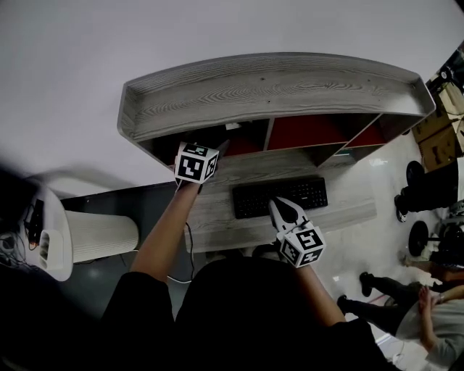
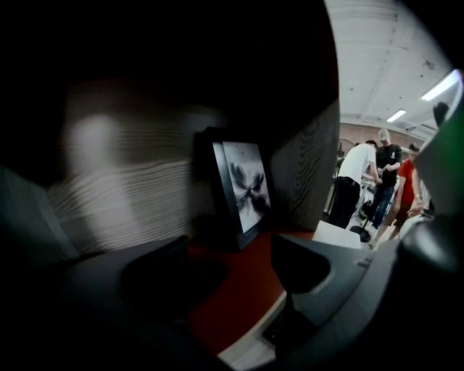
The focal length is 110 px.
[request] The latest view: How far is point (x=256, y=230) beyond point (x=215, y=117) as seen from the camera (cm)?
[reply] 2.5 centimeters
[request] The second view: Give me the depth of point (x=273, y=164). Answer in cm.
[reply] 18.2 centimeters
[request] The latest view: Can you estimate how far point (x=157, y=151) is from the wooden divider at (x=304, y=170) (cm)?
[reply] 19.0 centimeters
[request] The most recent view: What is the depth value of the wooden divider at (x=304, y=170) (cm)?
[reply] 14.5 centimeters
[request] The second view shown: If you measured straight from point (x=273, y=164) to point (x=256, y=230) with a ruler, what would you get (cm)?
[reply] 11.3 centimeters
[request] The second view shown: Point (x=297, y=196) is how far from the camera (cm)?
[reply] 16.2 centimeters
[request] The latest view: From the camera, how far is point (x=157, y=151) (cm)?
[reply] 9.5 centimeters
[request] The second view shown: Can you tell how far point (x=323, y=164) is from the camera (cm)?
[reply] 12.3 centimeters
